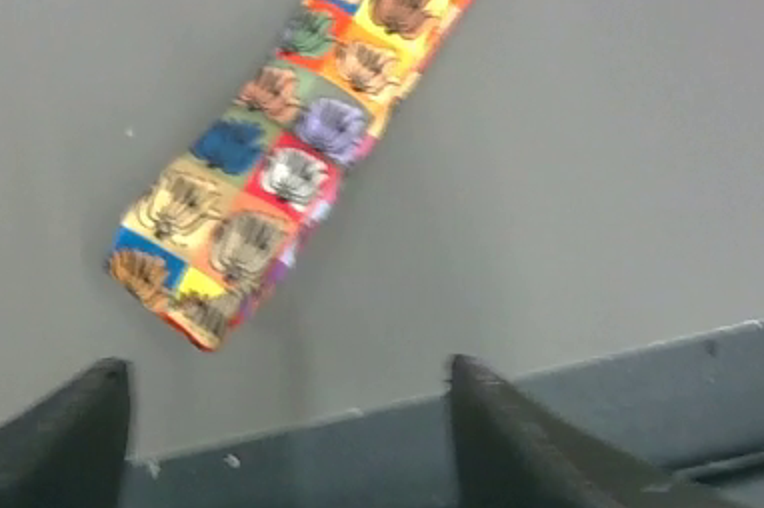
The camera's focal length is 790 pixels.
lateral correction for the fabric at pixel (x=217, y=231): left
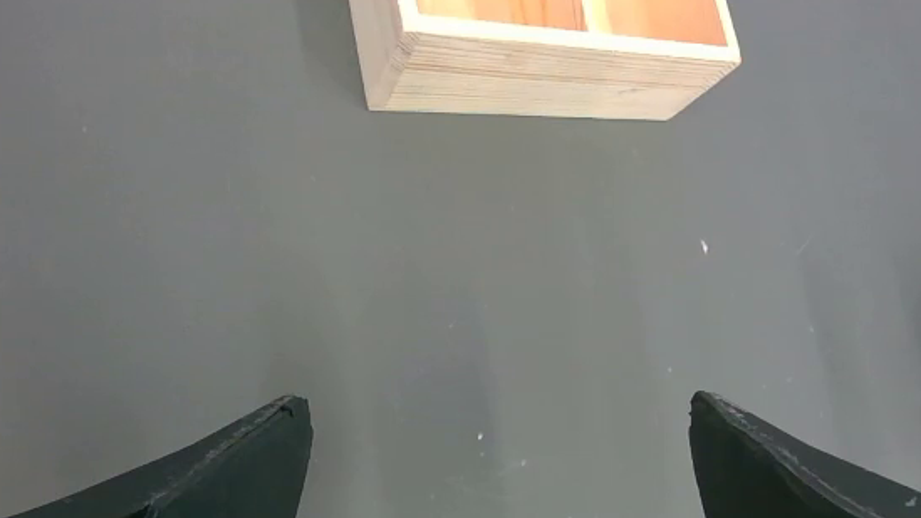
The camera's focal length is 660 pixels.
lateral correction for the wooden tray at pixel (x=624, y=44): right
